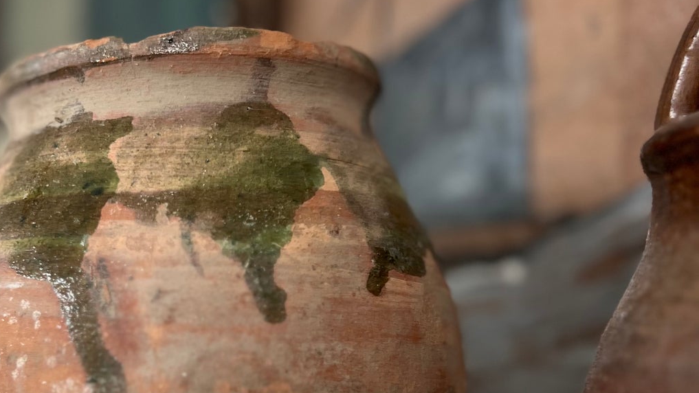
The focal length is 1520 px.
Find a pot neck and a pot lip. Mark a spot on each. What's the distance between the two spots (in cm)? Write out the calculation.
Pot neck: at (187, 89), depth ≈ 45.1 cm
Pot lip: at (175, 47), depth ≈ 44.7 cm
Offset across the image ≈ 1.2 cm
Depth offset = 45.1 − 44.7 = 0.4 cm
Total distance = √(offset across the image² + depth offset²) = √(1.2² + 0.4²) = 1.3 cm
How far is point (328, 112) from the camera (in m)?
0.47
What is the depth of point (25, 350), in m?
0.43
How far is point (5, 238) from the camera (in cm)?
45.0
